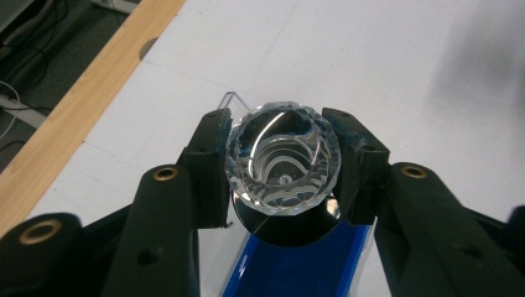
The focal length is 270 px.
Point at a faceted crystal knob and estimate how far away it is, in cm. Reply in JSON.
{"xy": [282, 154], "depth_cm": 10.1}
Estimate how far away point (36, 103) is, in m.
1.283
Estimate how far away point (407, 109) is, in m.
0.249
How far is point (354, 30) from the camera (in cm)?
29.5
